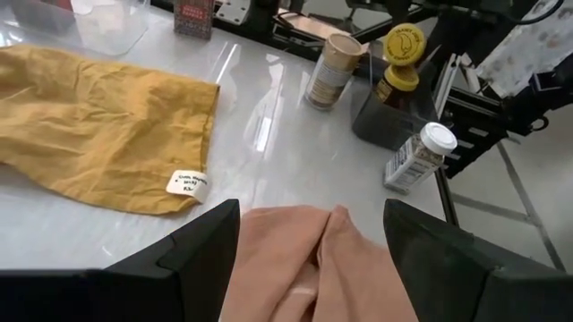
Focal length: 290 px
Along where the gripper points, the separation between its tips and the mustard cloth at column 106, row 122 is 0.25 m.
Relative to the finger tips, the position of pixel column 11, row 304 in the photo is lower.
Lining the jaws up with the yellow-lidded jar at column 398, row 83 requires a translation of 0.14 m right and 0.02 m up.
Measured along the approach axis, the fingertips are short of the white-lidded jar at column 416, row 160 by 0.26 m.
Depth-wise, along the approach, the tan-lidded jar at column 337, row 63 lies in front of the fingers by 0.36 m.
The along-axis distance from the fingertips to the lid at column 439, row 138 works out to 0.25 m.
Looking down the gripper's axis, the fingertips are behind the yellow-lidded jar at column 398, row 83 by 0.32 m.
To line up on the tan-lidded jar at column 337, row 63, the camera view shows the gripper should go up.
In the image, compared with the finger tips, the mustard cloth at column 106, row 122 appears higher.
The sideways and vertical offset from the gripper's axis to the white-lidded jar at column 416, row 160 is 0.16 m right and 0.07 m down.
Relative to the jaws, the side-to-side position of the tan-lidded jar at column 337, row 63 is 0.06 m right.
